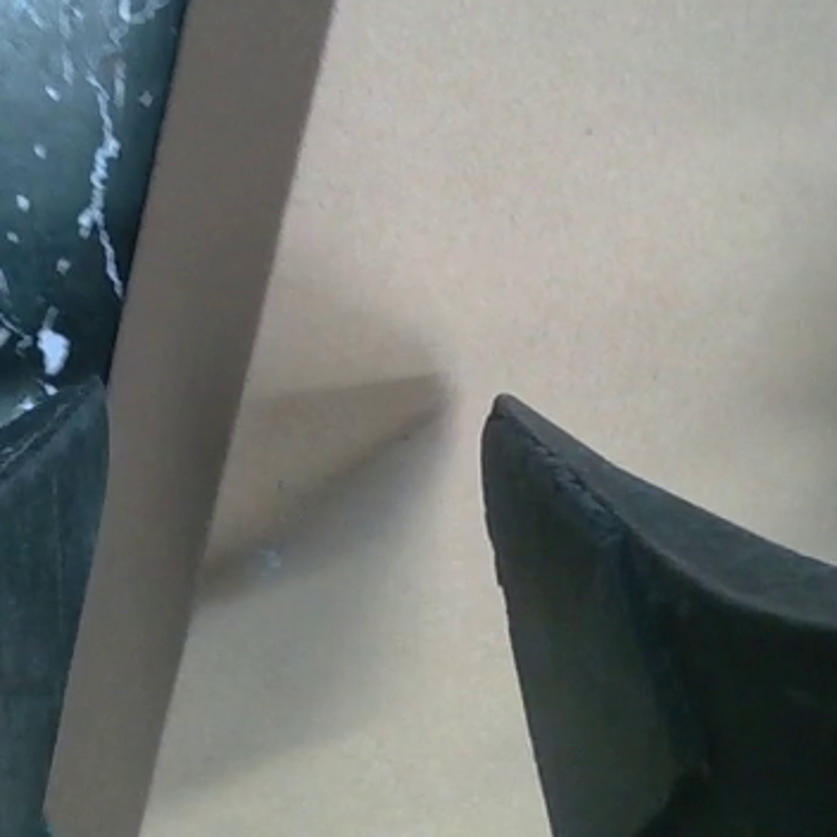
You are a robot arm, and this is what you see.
Q: Within 3 centimetres, is the end effector aimed at the box at pixel (676, 77)? Return a boolean.
A: False
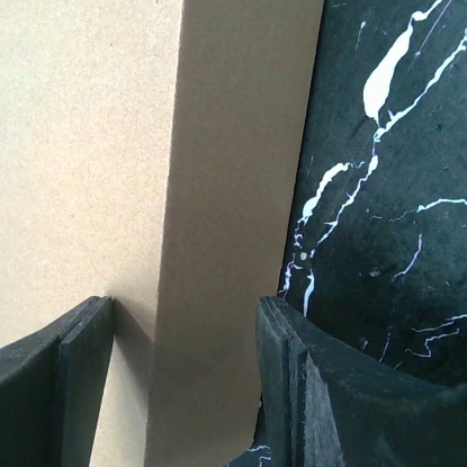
Q: Within 2.2 centimetres, is the end effector aimed at the box at pixel (73, 150)? Return a boolean.
A: False
